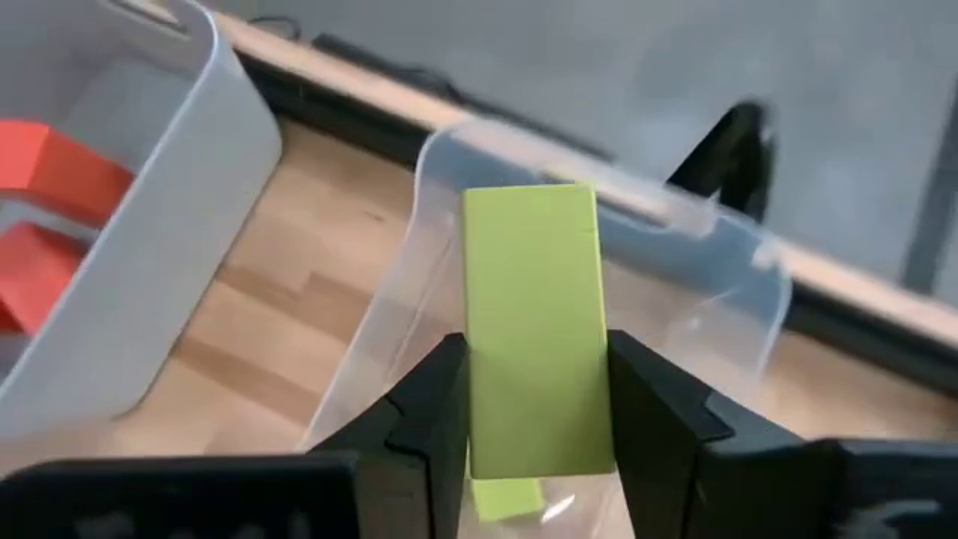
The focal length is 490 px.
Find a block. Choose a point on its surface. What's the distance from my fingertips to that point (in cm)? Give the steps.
Where the fingertips would meet: at (535, 353), depth ≈ 10.9 cm
Block: at (541, 421), depth ≈ 9.6 cm
Forward = object depth - fingertip depth = 9.6 - 10.9 = -1.3 cm
Right of the fingertips ≈ 0.0 cm
Down from the fingertips ≈ 1.1 cm
Straight-line distance = √(forward² + right² + down²) = √((-1.3)² + 0.0² + 1.1²) = 1.7 cm
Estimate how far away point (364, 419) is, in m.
0.067
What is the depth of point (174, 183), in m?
0.196
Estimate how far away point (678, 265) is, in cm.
23.2
